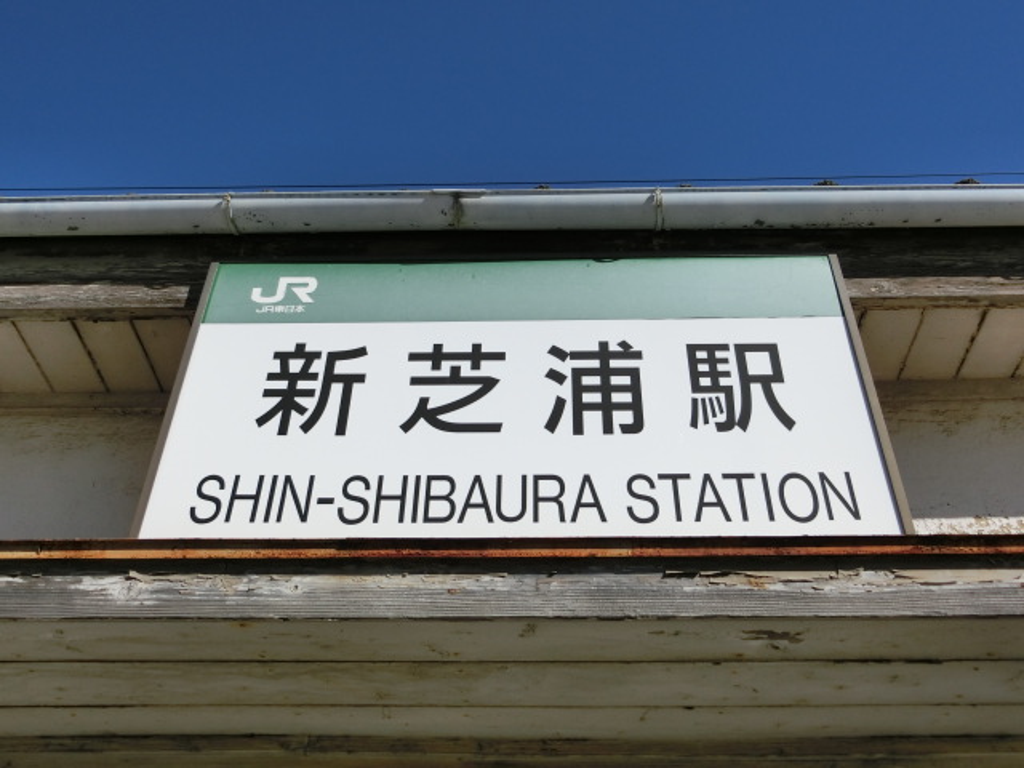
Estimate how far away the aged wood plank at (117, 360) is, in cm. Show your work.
Edge pixels: (75, 322), (158, 390)
Real size ≈ 31.7 cm
Size in pixels = √((158 - 75)² + (390 - 322)²) = 107 px
Focal length ≈ 1000 px
Distance from the camera = focal length · real size / size in pixels = 1000 · 31.7 / 107 = 296.3 cm
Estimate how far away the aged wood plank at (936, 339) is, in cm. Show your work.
Edge pixels: (901, 379), (982, 309)
Real size ≈ 30.4 cm
Size in pixels = √((982 - 901)² + (379 - 309)²) = 107 px
Distance from the camera = focal length · real size / size in pixels = 1000 · 30.4 / 107 = 284.1 cm
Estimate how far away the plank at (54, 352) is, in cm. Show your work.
Edge pixels: (15, 322), (104, 390)
Real size ≈ 33.2 cm
Size in pixels = √((104 - 15)² + (390 - 322)²) = 112 px
Distance from the camera = focal length · real size / size in pixels = 1000 · 33.2 / 112 = 296.4 cm
